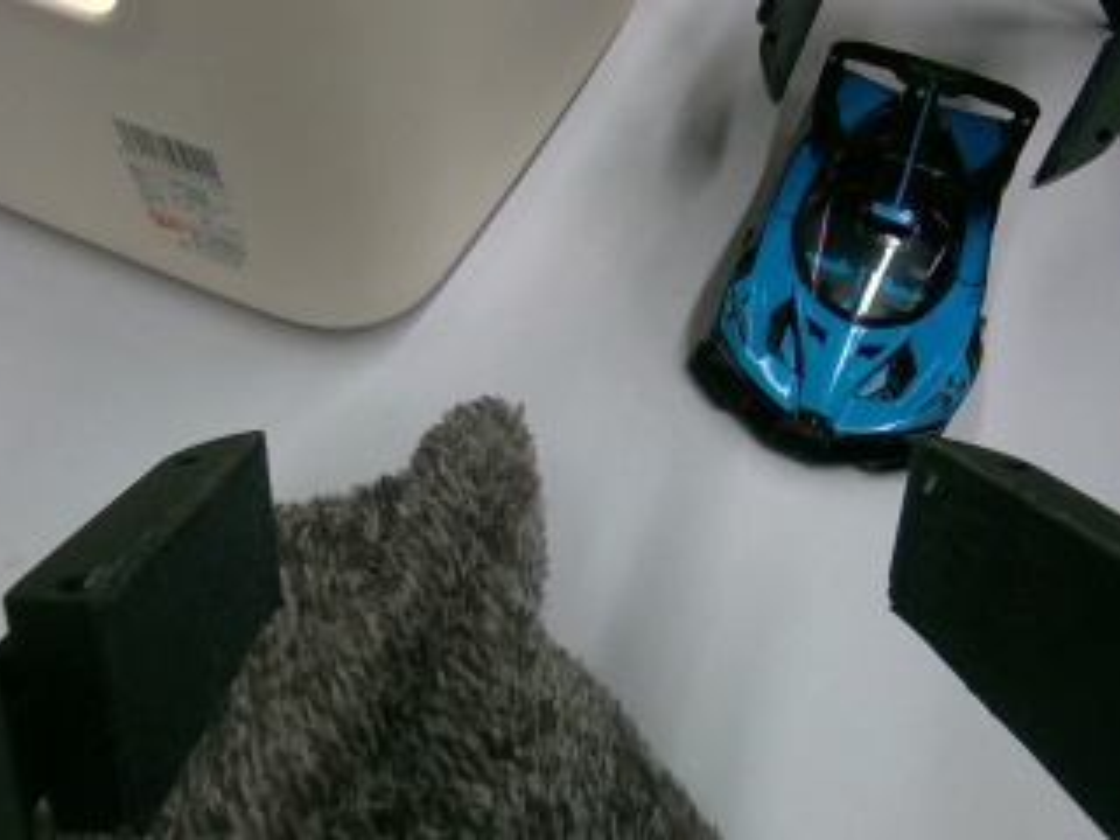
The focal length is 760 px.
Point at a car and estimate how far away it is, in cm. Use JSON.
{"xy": [834, 358], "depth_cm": 19.3}
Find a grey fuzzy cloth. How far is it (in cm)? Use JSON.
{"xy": [421, 726], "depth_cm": 11.5}
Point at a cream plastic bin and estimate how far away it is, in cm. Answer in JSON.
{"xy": [278, 145], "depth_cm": 14.9}
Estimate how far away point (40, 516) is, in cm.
17.7
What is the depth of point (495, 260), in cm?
23.2
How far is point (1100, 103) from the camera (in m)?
0.18
